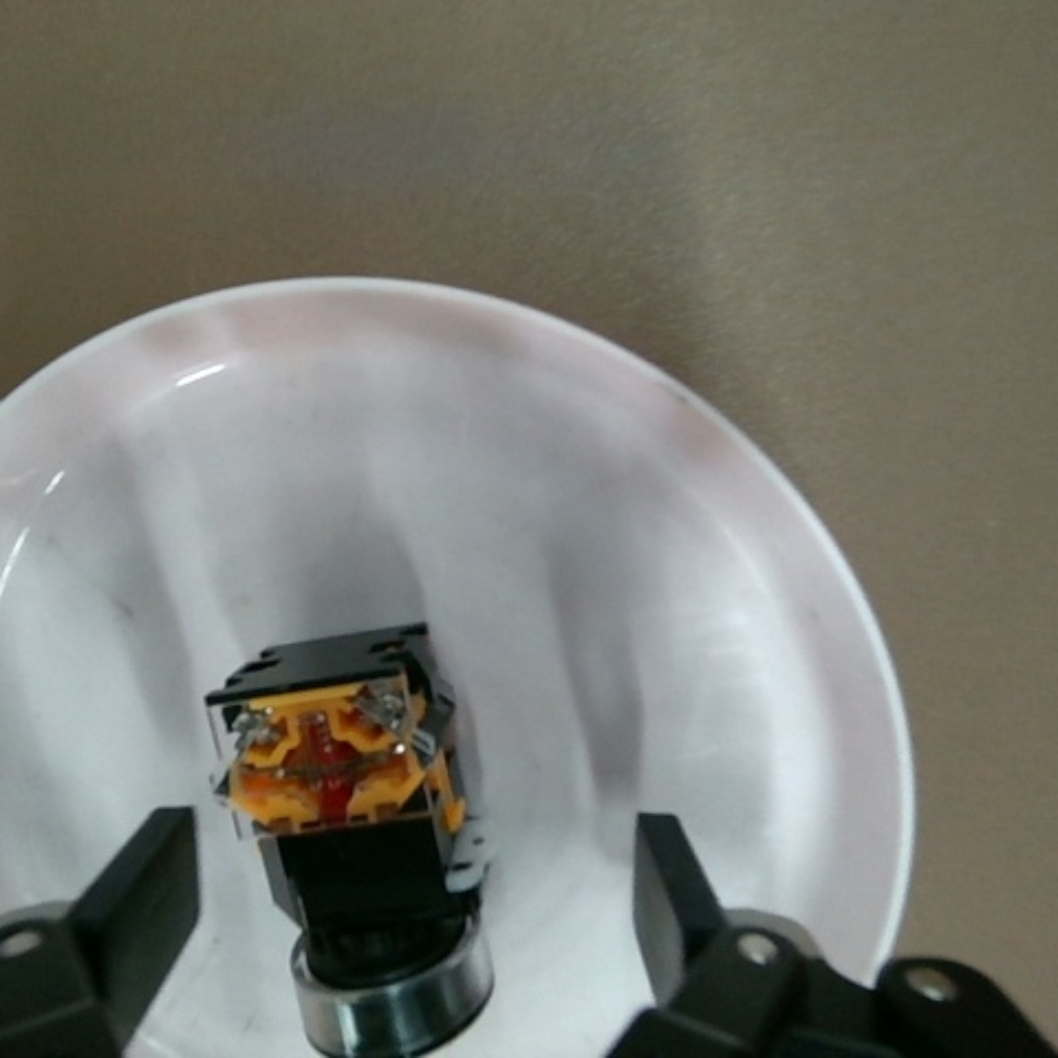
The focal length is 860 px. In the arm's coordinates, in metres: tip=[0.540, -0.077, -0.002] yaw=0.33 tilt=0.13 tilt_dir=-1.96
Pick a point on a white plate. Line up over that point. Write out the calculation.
White plate: at (265, 463)
Going straight down, the gripper lands at: (423, 843)
Error right in the image ≈ -0.027 m
Error up in the image ≈ 0.074 m
Image right, in the arm's axes = (cos(yaw), sin(yaw)) = (cos(0.33), sin(0.33)) = (0.946, 0.324)
Image up, in the arm's axes = (-sin(yaw), cos(yaw)) = (-0.324, 0.946)
Move = error right × image right + error up × image up = -0.027 × (0.946, 0.324) + 0.074 × (-0.324, 0.946) = (-0.050, 0.061) m
Goal = tip + move = (0.540, -0.077) + (-0.050, 0.061) = (0.490, -0.016) m
Distance to move = √((-0.050)² + 0.061²) = 0.079 m
Already lined up (within 0.02 m)? 0.079 ≥ 0.02, so no
